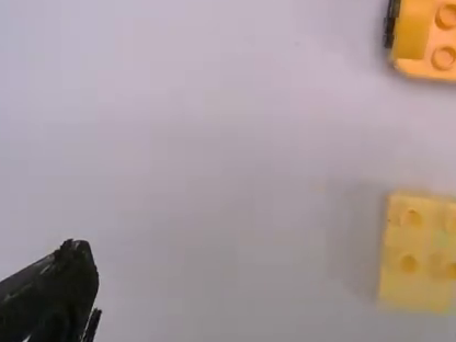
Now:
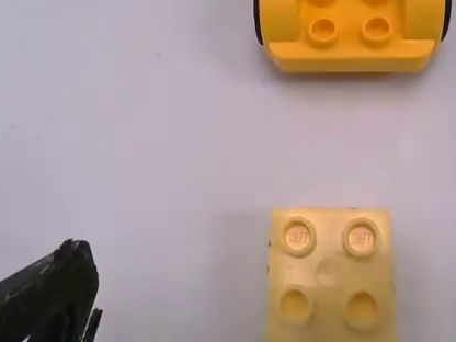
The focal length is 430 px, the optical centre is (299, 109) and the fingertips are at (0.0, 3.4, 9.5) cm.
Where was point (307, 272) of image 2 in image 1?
[418, 246]
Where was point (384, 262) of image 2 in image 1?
out of view
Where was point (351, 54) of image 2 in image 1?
out of view
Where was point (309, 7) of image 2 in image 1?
[435, 30]
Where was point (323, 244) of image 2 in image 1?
[430, 228]
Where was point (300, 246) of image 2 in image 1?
[414, 227]
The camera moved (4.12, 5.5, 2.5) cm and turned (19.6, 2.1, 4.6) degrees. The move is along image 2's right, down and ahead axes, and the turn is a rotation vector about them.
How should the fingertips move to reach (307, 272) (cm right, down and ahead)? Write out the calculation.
In image 1: (418, 246)
Lens distortion: small
Without the rotation = (418, 246) rotated by (-19.6, -2.1, -4.6) degrees = (441, 421)
Parallax in y = 421 - 272 = 149 px
Pixels from centre = 421 - 109 = 312 px
Depth = (focal length · move down - pixels from centre · move ahead) / parallax = (430 · 5.5 - 312 · 2.5) / 149 = (2365 - 780) / 149 = 1585 / 149 = 10.6 cm
Right of the camera = (x - centre x) · depth / focal length = (307 - 299) · 10.6 / 430 = 0.2 cm
Down from the camera = (y - centre y) · depth / focal length = (272 - 109) · 10.6 / 430 = 4.0 cm
From the fingertips = (right, down, depth) - fingertips = (0.2, 4.0, 10.6) - (0.0, 3.4, 9.5) = (0.2, 0.6, 1.1) cm
Between the fingers? maybe
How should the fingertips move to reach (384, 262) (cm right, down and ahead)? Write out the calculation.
In image 1: out of view, so can't triangulate
Depth ≈ 10.5 cm
Right of the camera = (x - centre x) · depth / focal length = (384 - 299) · 10.5 / 430 = 2.1 cm
Down from the camera = (y - centre y) · depth / focal length = (262 - 109) · 10.5 / 430 = 3.7 cm
From the fingertips = (right, down, depth) - fingertips = (2.1, 3.7, 10.5) - (0.0, 3.4, 9.5) = (2.1, 0.3, 1.0) cm
Between the fingers? maybe
